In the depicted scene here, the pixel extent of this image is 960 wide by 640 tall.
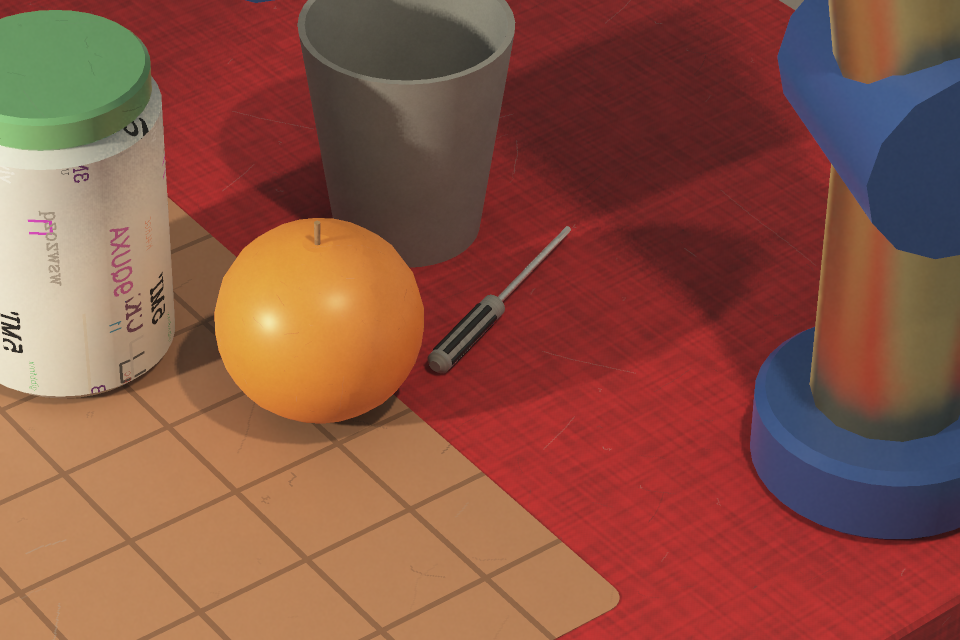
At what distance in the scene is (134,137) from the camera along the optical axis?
123.5cm

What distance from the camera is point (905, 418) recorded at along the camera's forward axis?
1222mm

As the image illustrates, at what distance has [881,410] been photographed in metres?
1.221

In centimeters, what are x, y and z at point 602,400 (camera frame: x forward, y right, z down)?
(130.1, 5.0, 3.3)

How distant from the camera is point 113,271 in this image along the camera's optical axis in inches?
49.60

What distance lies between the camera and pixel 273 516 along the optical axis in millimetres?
1243

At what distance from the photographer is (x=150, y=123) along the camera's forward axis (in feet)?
4.079

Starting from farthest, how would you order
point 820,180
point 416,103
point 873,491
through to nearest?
point 820,180 > point 416,103 > point 873,491

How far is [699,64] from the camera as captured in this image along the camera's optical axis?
149.7 cm

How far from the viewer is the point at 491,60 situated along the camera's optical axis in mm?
1310

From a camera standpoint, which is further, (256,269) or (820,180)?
(820,180)

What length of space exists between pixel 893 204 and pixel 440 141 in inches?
9.84

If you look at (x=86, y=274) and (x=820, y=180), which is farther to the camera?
(x=820, y=180)

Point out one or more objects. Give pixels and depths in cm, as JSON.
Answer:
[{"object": "screwdriver", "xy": [480, 319], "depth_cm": 132.6}]

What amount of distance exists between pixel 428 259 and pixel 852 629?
0.905 feet

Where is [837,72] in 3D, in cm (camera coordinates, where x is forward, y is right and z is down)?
(114.9, 12.9, -8.9)

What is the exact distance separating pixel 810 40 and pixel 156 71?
1.378 feet

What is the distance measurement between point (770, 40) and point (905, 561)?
1.200 ft
